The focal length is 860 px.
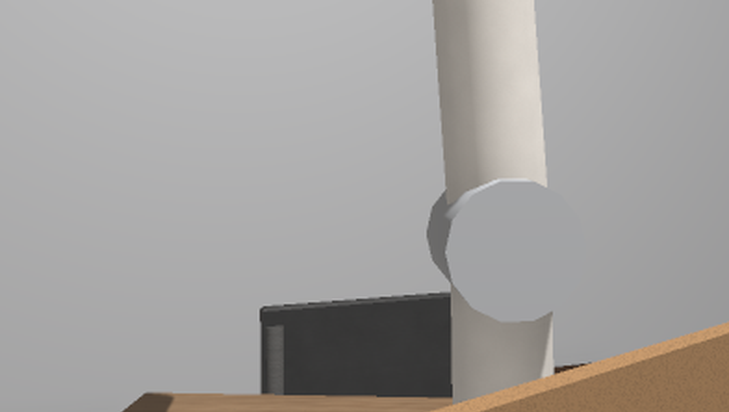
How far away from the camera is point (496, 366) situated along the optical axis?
0.483 metres

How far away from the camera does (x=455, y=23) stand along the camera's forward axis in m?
0.472

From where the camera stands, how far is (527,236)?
46.3 cm

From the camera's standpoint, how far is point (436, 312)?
149.9cm

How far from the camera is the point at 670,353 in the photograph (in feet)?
1.319

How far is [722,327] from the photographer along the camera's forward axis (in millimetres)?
447

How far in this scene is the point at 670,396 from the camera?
1.323 feet

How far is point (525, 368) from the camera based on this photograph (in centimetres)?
48.2
